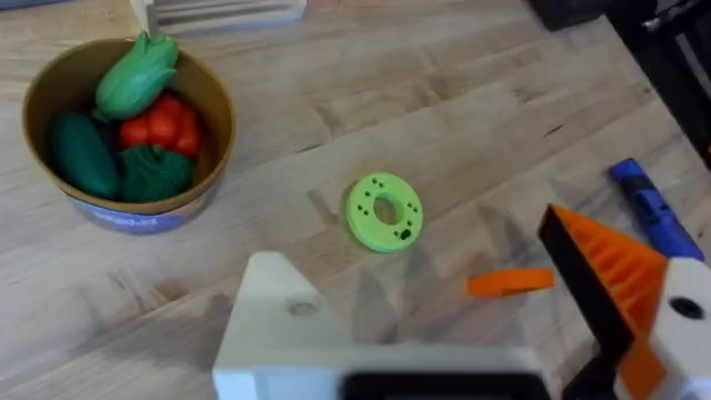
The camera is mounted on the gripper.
Depth to the vegetable located at (134, 81), please. (Unit: mm) Say it as you would aloud.
three hundred seven millimetres
Need the vegetable located at (134, 81)'s length. (Unit: mm) Say it as you would aloud.
eighty-five millimetres
Depth estimate for the bucket located at (62, 87), please. (Unit: mm) Say it as you would aloud.
two hundred ninety-nine millimetres
